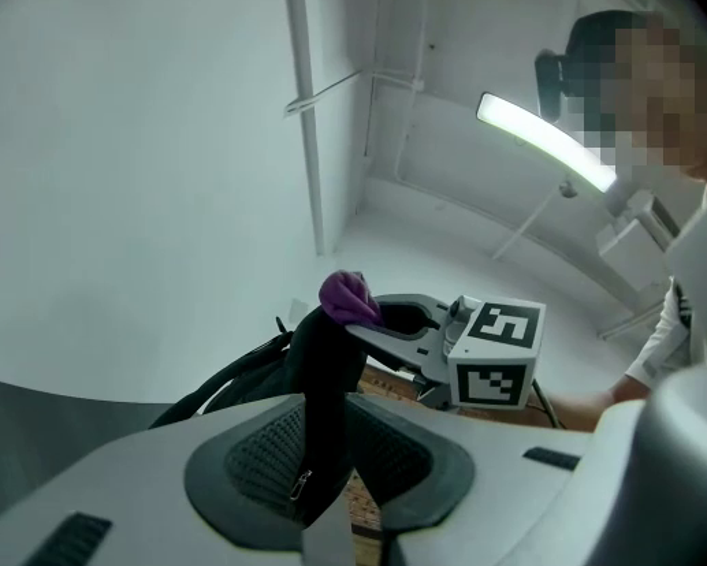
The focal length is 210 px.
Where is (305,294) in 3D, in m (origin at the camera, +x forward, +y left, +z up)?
(1.745, 0.412, -0.099)

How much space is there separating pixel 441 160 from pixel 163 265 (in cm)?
232.4

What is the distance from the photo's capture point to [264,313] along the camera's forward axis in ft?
4.006

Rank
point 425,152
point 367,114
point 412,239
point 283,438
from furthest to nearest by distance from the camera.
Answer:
point 412,239 > point 425,152 > point 367,114 > point 283,438

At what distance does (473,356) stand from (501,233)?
256.9cm

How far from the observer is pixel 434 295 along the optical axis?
1.992 metres

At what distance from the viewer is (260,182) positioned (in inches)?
30.53

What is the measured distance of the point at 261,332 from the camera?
4.129 feet

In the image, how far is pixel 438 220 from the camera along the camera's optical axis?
2287 mm

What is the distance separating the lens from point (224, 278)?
762mm

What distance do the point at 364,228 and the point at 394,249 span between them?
1.362ft

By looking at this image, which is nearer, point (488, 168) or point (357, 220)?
point (488, 168)

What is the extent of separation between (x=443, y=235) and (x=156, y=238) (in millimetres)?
2584

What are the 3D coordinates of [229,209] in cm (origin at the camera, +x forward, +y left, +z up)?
(66.0, 45.1, 28.0)

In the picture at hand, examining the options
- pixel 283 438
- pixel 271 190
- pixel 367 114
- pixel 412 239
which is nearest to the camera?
pixel 283 438

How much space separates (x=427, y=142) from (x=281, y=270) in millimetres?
1814

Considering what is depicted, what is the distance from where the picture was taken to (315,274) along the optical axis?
73.15 inches

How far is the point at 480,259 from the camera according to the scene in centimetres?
229.2

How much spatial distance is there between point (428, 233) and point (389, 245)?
0.550 m

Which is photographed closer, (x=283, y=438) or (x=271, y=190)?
(x=283, y=438)

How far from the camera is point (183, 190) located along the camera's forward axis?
44.6 centimetres

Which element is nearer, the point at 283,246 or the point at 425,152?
the point at 283,246

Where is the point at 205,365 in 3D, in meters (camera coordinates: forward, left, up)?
(0.766, 0.679, -0.386)
